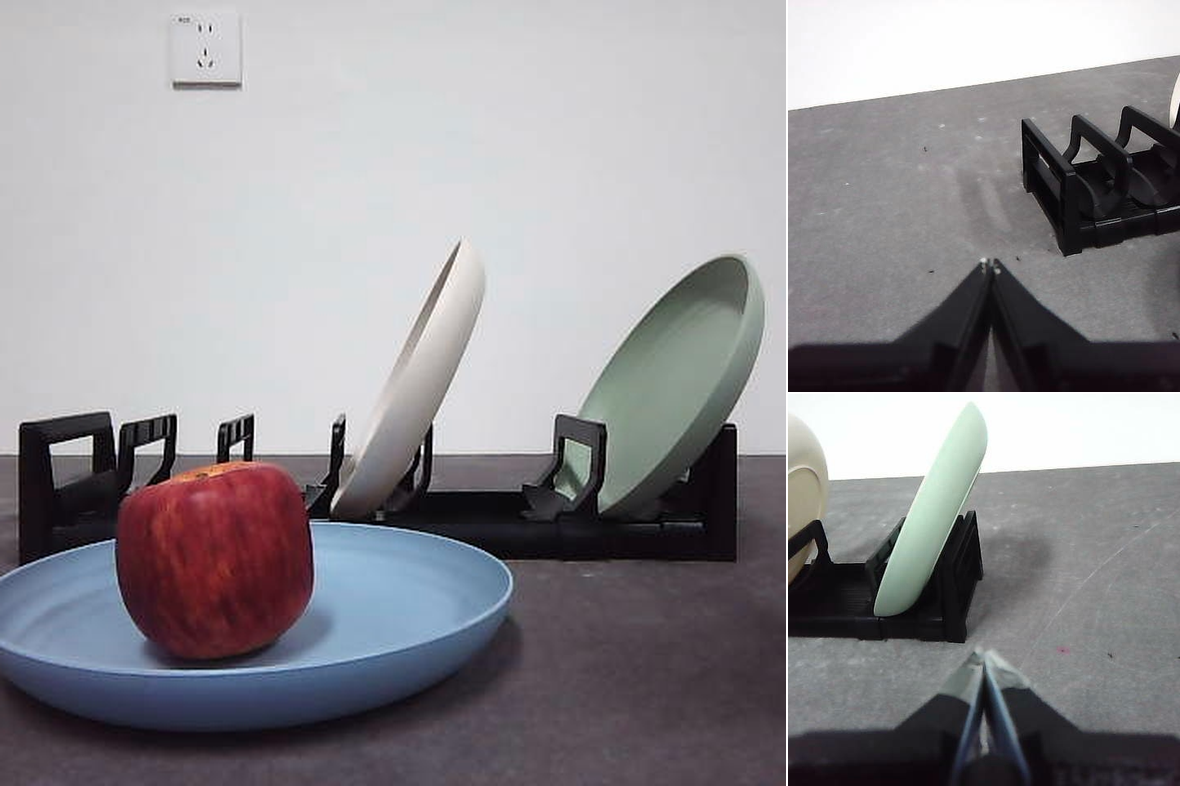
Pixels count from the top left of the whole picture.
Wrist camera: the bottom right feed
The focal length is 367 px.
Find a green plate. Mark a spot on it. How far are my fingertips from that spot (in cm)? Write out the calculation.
Where the fingertips would meet: pixel (984, 659), depth ≈ 13.4 cm
Green plate: pixel (934, 508), depth ≈ 24.2 cm
Forward = object depth - fingertip depth = 24.2 - 13.4 = 10.8 cm
Right of the fingertips ≈ -3.3 cm
Down from the fingertips ≈ -7.9 cm
Distance = √(forward² + right² + down²) = √(10.8² + (-3.3)² + (-7.9)²) = 13.8 cm
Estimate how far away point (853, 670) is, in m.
0.31
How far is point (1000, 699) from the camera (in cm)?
9.3
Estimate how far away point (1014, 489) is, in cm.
63.9
